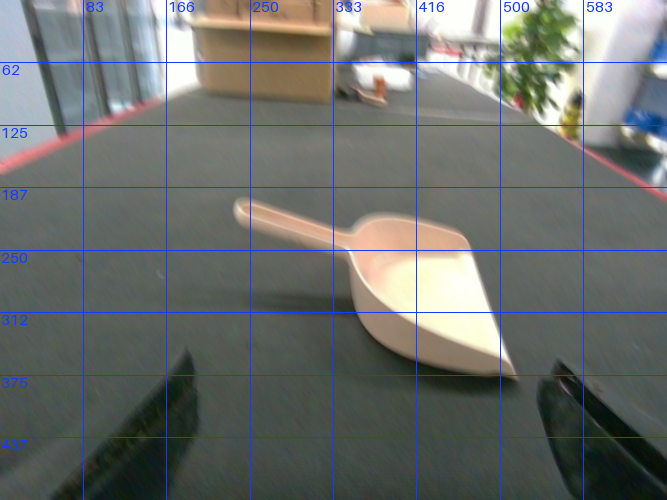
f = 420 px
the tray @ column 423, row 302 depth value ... 18 inches
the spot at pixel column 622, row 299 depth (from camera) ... 20 inches
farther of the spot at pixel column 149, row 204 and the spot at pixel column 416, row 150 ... the spot at pixel column 416, row 150
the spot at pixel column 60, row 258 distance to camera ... 20 inches
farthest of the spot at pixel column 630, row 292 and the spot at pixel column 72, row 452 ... the spot at pixel column 630, row 292
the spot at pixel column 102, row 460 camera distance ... 3 inches
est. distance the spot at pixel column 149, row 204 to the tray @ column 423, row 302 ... 18 inches
